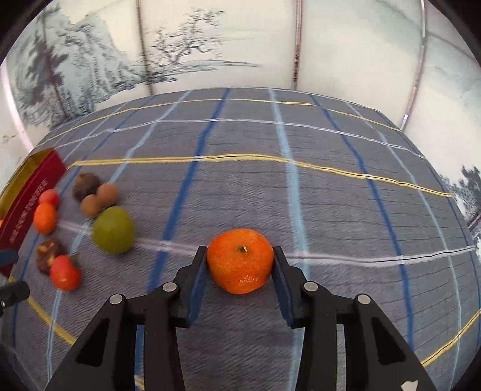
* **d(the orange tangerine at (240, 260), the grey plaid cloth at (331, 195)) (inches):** 5
